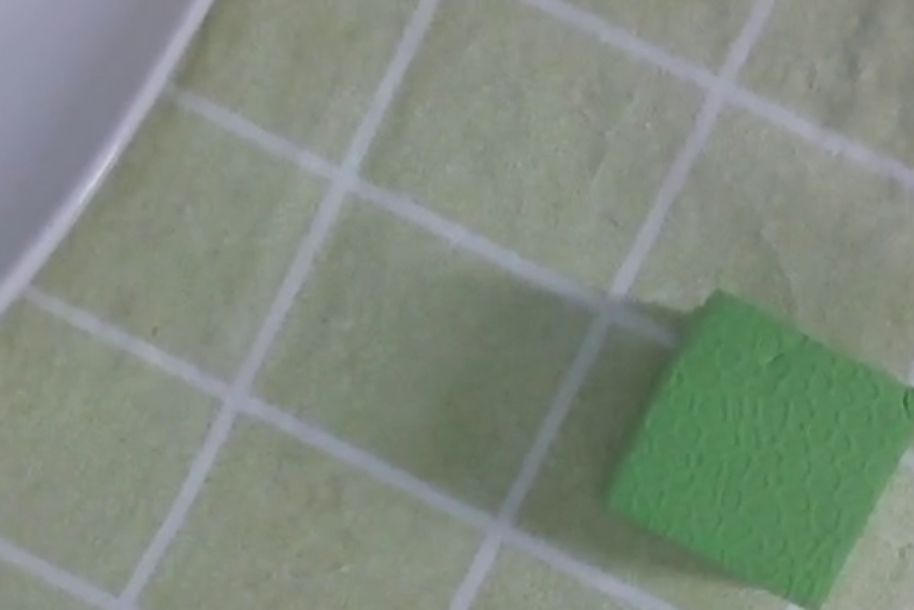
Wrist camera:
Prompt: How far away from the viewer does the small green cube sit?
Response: ~9 in

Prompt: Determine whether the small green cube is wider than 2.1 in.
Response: No

